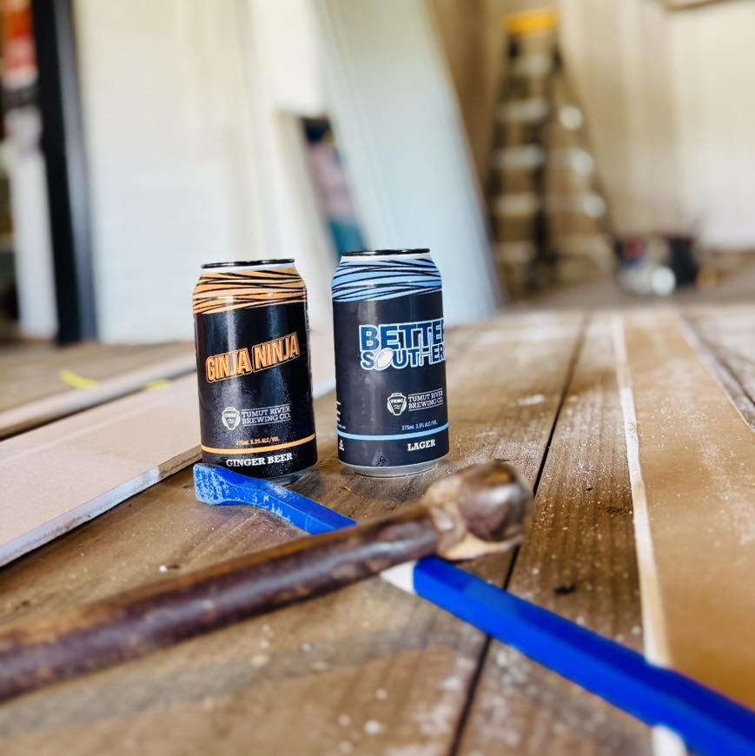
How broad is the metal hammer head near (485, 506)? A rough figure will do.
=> Approx. 2 in
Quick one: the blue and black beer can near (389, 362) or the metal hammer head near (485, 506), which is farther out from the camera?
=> The blue and black beer can
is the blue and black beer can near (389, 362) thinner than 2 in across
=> No
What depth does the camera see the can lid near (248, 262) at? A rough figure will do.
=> Approx. 28 in
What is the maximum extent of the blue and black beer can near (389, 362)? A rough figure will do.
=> Approx. 5 in
